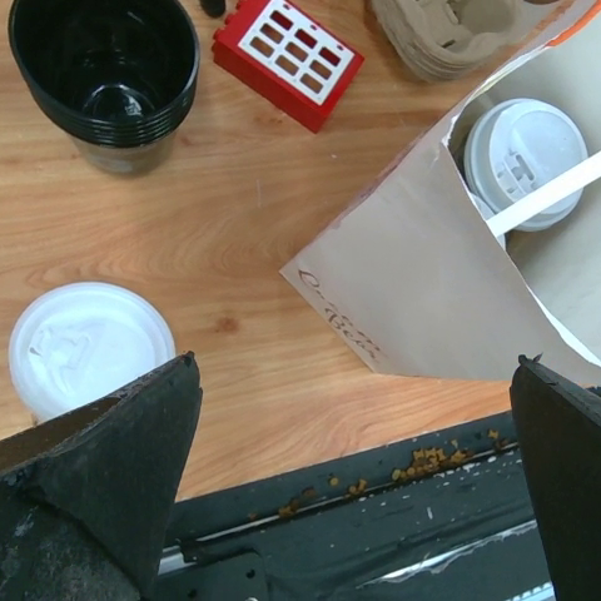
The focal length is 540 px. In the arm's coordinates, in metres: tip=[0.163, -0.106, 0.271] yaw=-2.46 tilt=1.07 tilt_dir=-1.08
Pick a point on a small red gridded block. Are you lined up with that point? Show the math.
Small red gridded block: at (278, 50)
Spot straight below the gripper: (239, 378)
Gap right in the picture ≈ 0.013 m
Gap up in the picture ≈ 0.240 m
Picture right, in the arm's axes = (cos(yaw), sin(yaw)) = (cos(-2.46), sin(-2.46)) = (-0.777, -0.630)
Picture up, in the arm's axes = (-sin(yaw), cos(yaw)) = (0.630, -0.777)
Move = gap right * picture right + gap up * picture up = 0.013 * (-0.777, -0.630) + 0.240 * (0.630, -0.777) = (0.141, -0.195) m
Target = tip + move = (0.163, -0.106) + (0.141, -0.195) = (0.304, -0.301) m
Distance to move = sqrt(0.141^2 + (-0.195)^2) = 0.241 m
Lined up (within 0.02 m)? 0.241 >= 0.02, so no
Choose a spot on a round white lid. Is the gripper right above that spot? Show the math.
Round white lid: at (90, 334)
Spot straight below the gripper: (239, 378)
Gap right in the picture ≈ -0.096 m
Gap up in the picture ≈ 0.025 m
Picture right, in the arm's axes = (cos(yaw), sin(yaw)) = (cos(-2.46), sin(-2.46)) = (-0.777, -0.630)
Picture up, in the arm's axes = (-sin(yaw), cos(yaw)) = (0.630, -0.777)
Move = gap right * picture right + gap up * picture up = -0.096 * (-0.777, -0.630) + 0.025 * (0.630, -0.777) = (0.090, 0.041) m
Target = tip + move = (0.163, -0.106) + (0.090, 0.041) = (0.253, -0.065) m
Distance to move = sqrt(0.090^2 + 0.041^2) = 0.099 m
Lined up (within 0.02 m)? 0.099 >= 0.02, so no
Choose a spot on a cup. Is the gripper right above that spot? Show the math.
Cup: at (105, 53)
Spot straight below the gripper: (239, 378)
Gap right in the picture ≈ -0.097 m
Gap up in the picture ≈ 0.197 m
Picture right, in the arm's axes = (cos(yaw), sin(yaw)) = (cos(-2.46), sin(-2.46)) = (-0.777, -0.630)
Picture up, in the arm's axes = (-sin(yaw), cos(yaw)) = (0.630, -0.777)
Move = gap right * picture right + gap up * picture up = -0.097 * (-0.777, -0.630) + 0.197 * (0.630, -0.777) = (0.199, -0.092) m
Target = tip + move = (0.163, -0.106) + (0.199, -0.092) = (0.362, -0.198) m
Distance to move = sqrt(0.199^2 + (-0.092)^2) = 0.219 m
Lined up (within 0.02 m)? 0.219 >= 0.02, so no
